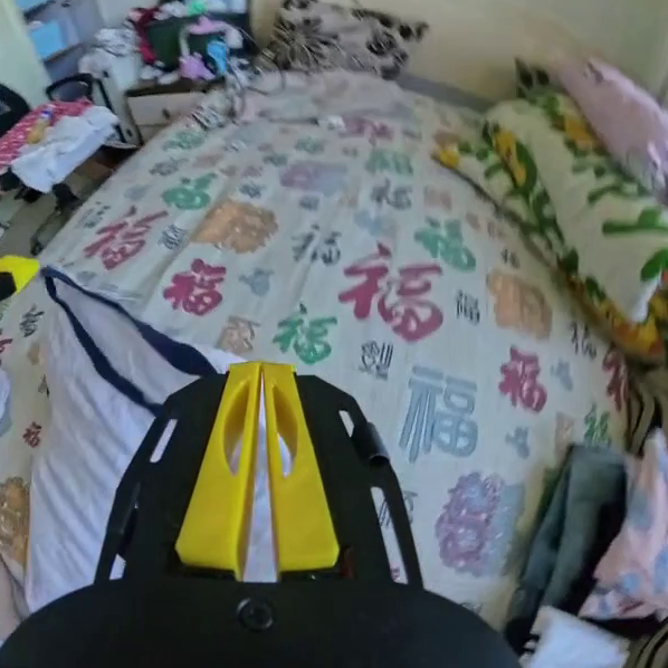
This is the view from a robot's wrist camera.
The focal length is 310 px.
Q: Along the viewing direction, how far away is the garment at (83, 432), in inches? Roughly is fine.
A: About 15 in.
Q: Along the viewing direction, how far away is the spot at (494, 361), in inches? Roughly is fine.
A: About 22 in.
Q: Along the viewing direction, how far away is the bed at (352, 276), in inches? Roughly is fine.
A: About 24 in.
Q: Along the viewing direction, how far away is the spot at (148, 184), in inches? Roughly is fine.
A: About 29 in.
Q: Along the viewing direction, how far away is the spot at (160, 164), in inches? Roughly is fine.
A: About 31 in.
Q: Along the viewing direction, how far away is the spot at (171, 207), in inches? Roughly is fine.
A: About 27 in.
